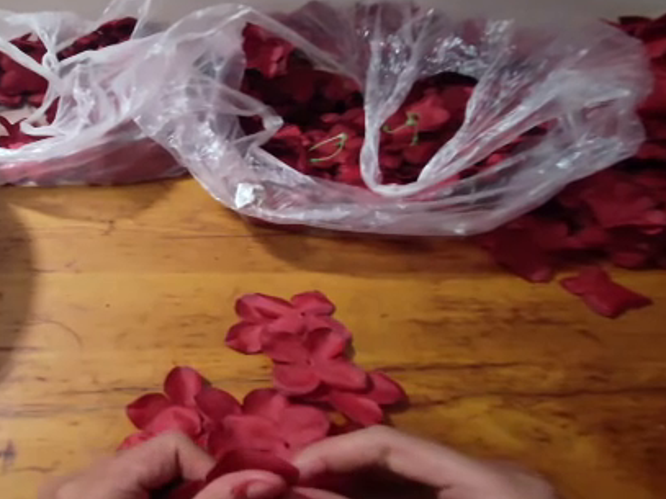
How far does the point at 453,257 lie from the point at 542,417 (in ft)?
0.43

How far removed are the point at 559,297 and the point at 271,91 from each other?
28.1cm

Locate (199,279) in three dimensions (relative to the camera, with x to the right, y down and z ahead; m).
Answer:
(-0.083, 0.026, 0.330)

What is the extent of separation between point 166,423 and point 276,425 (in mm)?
54

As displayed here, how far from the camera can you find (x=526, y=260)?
0.41 metres

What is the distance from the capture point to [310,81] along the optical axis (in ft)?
1.47

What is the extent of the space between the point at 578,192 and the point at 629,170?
0.04 metres

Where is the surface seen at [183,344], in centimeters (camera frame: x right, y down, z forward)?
(-8.4, 7.4, 29.4)

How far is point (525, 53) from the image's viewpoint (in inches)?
14.66

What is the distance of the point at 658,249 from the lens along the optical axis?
42.6 centimetres

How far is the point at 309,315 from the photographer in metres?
0.33

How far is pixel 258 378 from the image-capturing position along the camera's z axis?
291 mm

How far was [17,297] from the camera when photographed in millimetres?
282

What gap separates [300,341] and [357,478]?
0.10m

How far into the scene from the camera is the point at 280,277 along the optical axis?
351 mm

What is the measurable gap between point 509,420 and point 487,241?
15.3 cm

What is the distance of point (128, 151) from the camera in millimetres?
362

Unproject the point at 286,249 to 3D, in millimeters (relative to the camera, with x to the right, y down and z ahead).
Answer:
(-32, 0, 368)
